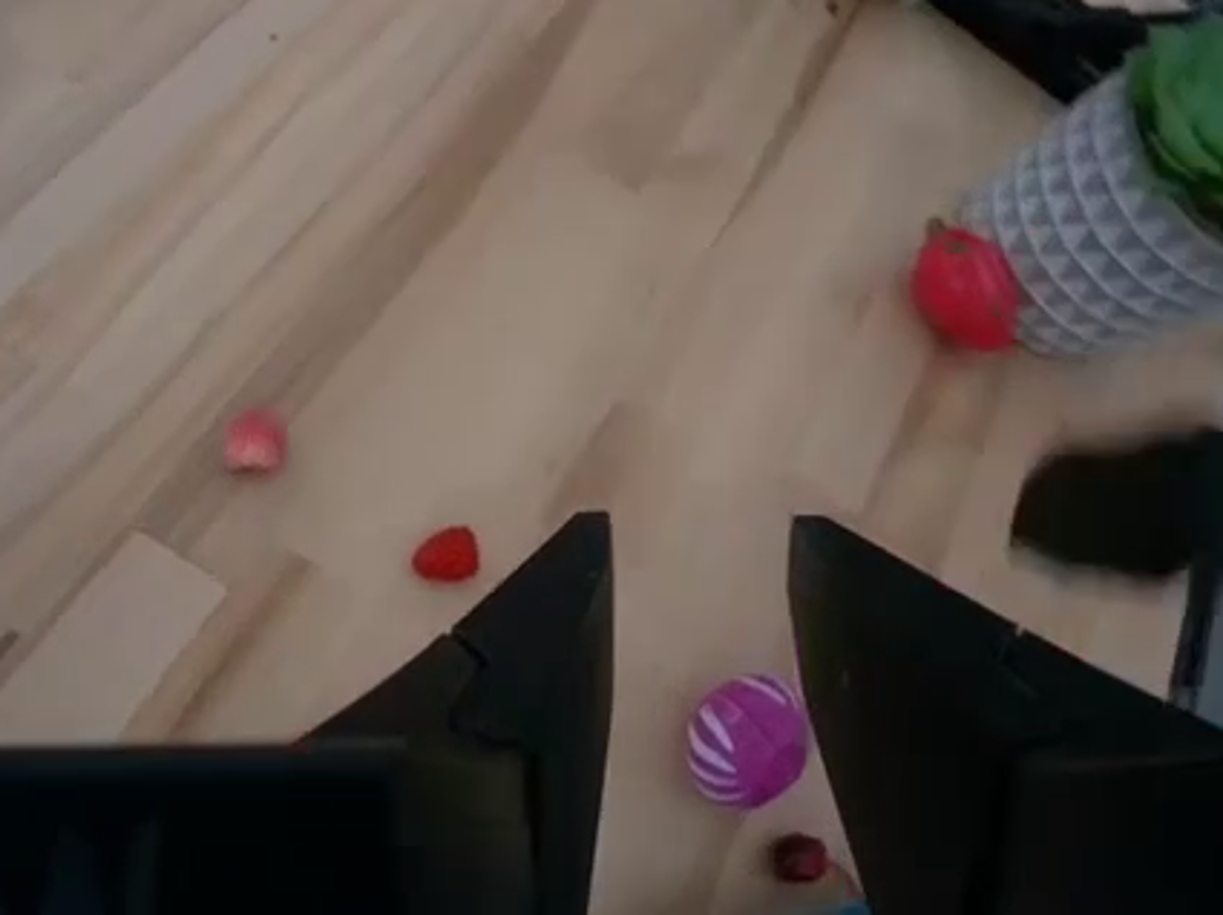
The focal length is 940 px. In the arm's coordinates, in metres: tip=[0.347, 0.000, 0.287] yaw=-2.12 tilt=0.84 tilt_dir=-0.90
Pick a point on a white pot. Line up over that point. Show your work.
White pot: pixel (1123, 271)
Spot straight below the gripper: (372, 750)
Gap right in the image ≈ 0.330 m
Gap up in the image ≈ 0.224 m
Image right, in the arm's axes = (cos(yaw), sin(yaw)) = (cos(-2.12), sin(-2.12)) = (-0.522, -0.853)
Image up, in the arm's axes = (-sin(yaw), cos(yaw)) = (0.853, -0.522)
Move = gap right × image right + gap up × image up = 0.330 × (-0.522, -0.853) + 0.224 × (0.853, -0.522) = (0.019, -0.398) m
Target = tip + move = (0.347, 0.000) + (0.019, -0.398) = (0.366, -0.398) m
Distance to move = √(0.019² + (-0.398)²) = 0.398 m
Already lined up (within 0.02 m)? 0.398 ≥ 0.02, so no
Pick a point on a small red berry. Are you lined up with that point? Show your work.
Small red berry: pixel (447, 559)
Spot straight below the gripper: (372, 750)
Gap right in the image ≈ 0.020 m
Gap up in the image ≈ 0.072 m
Image right, in the arm's axes = (cos(yaw), sin(yaw)) = (cos(-2.12), sin(-2.12)) = (-0.522, -0.853)
Image up, in the arm's axes = (-sin(yaw), cos(yaw)) = (0.853, -0.522)
Move = gap right × image right + gap up × image up = 0.020 × (-0.522, -0.853) + 0.072 × (0.853, -0.522) = (0.051, -0.055) m
Target = tip + move = (0.347, 0.000) + (0.051, -0.055) = (0.398, -0.055) m
Distance to move = √(0.051² + (-0.055)²) = 0.075 m
Lined up (within 0.02 m)? 0.075 ≥ 0.02, so no
